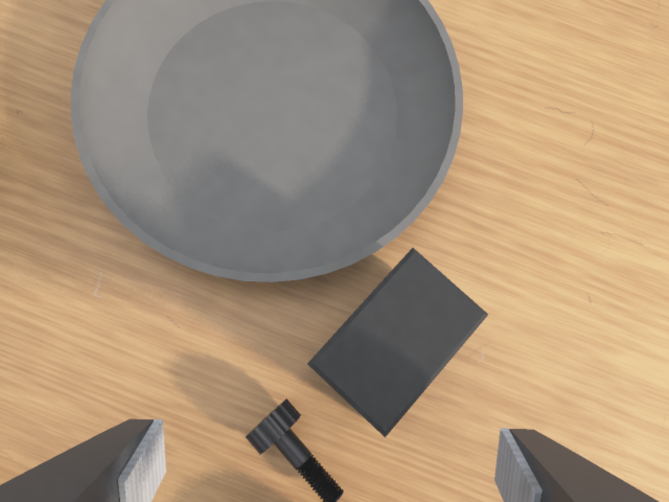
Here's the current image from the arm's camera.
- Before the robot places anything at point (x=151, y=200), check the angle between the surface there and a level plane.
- 35 deg.
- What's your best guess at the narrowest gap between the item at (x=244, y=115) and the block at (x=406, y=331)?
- 0.3 inches.
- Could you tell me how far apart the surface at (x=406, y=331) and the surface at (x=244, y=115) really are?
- 4.5 inches.
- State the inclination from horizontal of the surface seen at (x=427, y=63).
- 41 deg.
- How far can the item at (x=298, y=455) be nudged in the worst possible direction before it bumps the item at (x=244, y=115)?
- 1.6 inches.
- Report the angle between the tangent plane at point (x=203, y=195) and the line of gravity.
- 90 deg.
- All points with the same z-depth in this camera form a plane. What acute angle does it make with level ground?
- 12 deg.
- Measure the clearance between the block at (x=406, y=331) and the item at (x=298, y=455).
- 0.6 inches.
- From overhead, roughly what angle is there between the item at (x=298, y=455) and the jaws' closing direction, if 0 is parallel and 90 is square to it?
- 46 deg.
